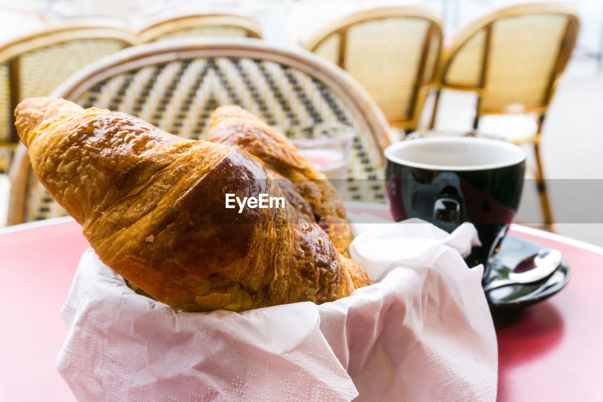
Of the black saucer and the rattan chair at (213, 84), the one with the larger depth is the rattan chair.
